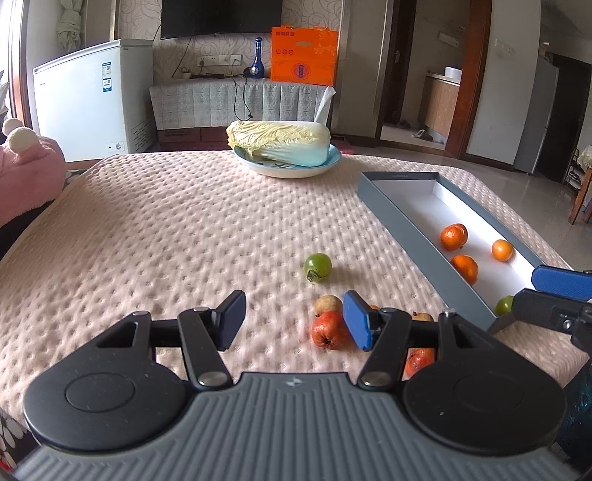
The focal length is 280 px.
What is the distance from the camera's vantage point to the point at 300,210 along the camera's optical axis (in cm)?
39.4

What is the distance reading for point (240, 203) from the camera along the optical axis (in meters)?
0.397

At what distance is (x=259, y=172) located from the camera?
0.461 m

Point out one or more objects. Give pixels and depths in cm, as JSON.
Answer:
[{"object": "dimpled pink table cover", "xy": [167, 229], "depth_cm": 33.0}]

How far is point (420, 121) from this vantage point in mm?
3173

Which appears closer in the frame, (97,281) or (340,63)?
(97,281)

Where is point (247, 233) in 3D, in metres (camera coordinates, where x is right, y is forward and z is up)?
(-0.059, 0.339, -0.002)

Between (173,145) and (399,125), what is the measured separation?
2688 mm

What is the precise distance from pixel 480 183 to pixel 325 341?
603mm

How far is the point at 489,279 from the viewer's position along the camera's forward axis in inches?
11.39

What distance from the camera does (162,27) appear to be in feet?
4.860

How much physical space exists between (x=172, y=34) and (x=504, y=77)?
2994mm

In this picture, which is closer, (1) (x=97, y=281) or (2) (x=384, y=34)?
(1) (x=97, y=281)

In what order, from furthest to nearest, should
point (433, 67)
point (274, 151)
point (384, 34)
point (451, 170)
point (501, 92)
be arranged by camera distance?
point (433, 67) > point (501, 92) > point (384, 34) > point (451, 170) > point (274, 151)

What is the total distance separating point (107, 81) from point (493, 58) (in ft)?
10.309

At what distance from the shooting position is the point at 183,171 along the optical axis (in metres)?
0.478

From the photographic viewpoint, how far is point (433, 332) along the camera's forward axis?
3.47 inches

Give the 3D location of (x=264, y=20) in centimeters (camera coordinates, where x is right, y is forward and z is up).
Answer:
(-22.1, 156.2, 152.9)
